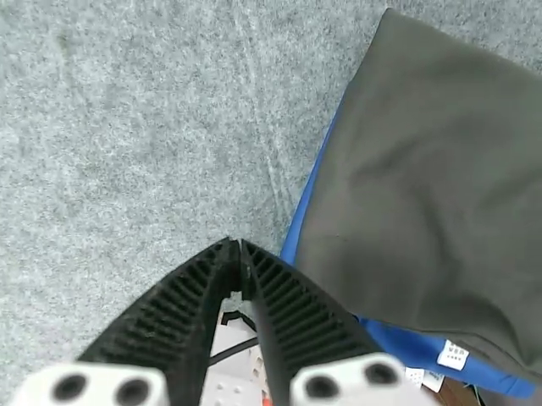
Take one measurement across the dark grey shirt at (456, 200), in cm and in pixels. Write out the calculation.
Physical size ≈ 13.9 cm
Endpoints: (407, 327), (510, 62)
Size in the image = sqrt((510 - 407)^2 + (327 - 62)^2) = 284 px
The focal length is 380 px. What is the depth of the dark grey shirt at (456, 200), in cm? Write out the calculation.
Depth = focal length * physical size / size in the image = 380 * 13.9 / 284 = 18.6 cm
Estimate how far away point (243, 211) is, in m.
0.24
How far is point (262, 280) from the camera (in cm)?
11.1
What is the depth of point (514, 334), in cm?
19.5
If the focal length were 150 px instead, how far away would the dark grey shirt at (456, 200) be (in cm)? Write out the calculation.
Depth = focal length * physical size / size in the image = 150 * 13.9 / 284 = 7.3 cm
